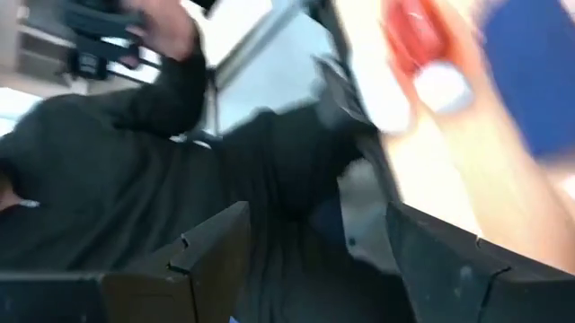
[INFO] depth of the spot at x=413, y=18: 24.2 centimetres.
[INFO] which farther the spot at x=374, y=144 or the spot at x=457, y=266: The spot at x=374, y=144.
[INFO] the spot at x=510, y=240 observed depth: 19.2 centimetres.
